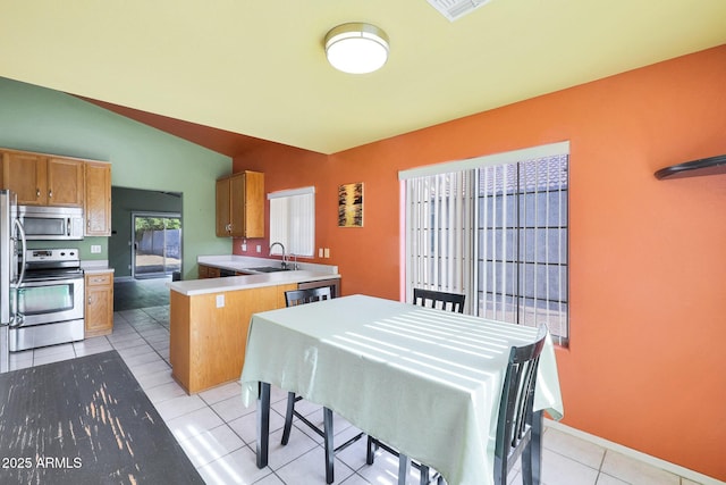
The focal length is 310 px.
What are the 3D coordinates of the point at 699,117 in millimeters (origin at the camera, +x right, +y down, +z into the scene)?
(1917, -711, 1788)

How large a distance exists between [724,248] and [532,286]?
3.48 ft

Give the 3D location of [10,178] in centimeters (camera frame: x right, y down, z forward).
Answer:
(-411, -74, 366)

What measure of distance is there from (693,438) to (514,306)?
46.8 inches

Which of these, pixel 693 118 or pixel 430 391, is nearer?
pixel 430 391

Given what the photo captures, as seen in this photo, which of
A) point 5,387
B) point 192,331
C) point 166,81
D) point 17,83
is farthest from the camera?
point 17,83

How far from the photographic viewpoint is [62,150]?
13.9 ft

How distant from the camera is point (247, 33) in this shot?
1639mm

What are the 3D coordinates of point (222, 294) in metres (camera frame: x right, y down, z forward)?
(-1.27, 0.47, 2.84)

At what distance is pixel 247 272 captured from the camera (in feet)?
14.2

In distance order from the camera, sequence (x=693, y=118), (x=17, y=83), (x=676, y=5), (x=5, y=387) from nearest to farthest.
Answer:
(x=5, y=387), (x=676, y=5), (x=693, y=118), (x=17, y=83)

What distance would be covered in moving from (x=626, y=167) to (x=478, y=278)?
1.30 m

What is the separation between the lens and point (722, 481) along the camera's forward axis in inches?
69.1

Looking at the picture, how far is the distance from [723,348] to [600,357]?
578 millimetres

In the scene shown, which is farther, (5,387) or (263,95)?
(263,95)

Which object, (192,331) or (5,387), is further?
(192,331)

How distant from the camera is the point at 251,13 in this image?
58.7 inches

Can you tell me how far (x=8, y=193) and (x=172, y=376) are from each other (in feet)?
6.79

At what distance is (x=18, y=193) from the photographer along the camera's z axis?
12.1ft

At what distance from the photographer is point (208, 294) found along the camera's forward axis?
9.00ft

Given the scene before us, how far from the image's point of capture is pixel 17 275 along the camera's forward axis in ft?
10.7

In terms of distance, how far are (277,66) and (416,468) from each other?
8.67 ft

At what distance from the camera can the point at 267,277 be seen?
3.41 metres
